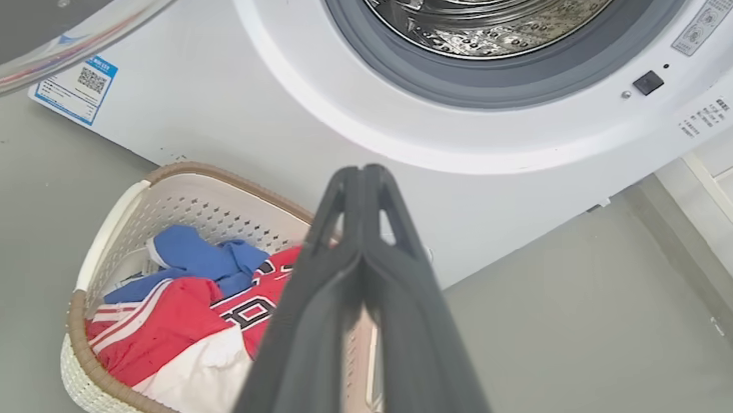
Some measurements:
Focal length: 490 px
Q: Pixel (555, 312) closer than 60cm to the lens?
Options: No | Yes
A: No
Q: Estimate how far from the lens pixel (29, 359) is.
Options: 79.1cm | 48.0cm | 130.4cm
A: 48.0cm
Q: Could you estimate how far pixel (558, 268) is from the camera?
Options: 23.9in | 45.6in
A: 45.6in
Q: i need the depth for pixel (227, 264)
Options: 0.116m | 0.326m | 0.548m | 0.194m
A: 0.548m
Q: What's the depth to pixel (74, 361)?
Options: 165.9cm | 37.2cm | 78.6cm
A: 37.2cm
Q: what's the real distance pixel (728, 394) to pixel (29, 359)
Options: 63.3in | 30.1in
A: 63.3in
